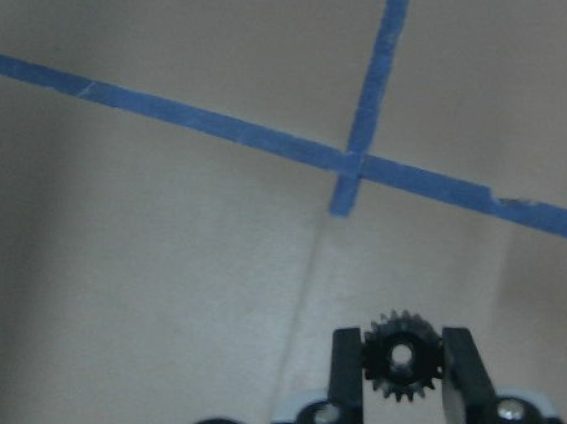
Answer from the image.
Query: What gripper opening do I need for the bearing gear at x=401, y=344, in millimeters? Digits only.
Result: 19
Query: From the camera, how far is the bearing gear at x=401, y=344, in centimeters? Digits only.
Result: 14.8
